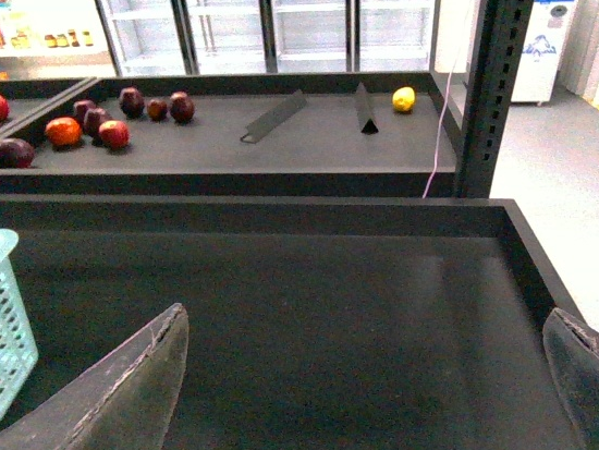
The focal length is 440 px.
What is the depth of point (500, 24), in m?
0.629
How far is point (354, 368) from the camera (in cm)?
57.0
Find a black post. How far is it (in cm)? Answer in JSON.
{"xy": [493, 77], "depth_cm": 67.3}
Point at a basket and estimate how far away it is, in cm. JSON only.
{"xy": [2, 318], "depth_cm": 49.4}
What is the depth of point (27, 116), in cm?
123.4
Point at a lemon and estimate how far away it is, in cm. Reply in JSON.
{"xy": [402, 100], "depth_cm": 132.7}
